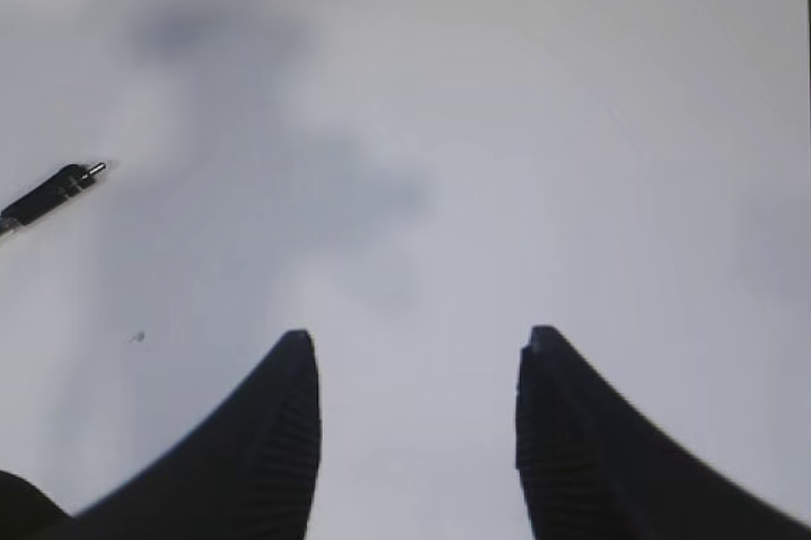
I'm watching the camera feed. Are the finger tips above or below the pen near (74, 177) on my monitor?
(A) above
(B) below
(B)
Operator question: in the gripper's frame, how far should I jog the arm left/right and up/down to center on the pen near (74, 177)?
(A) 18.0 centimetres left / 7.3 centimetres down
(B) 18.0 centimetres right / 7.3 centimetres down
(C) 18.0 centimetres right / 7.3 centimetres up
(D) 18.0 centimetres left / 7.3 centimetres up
(A)
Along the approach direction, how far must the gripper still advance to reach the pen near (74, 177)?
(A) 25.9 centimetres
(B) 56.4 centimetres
(A)
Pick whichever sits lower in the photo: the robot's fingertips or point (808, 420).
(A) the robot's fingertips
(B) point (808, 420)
(B)
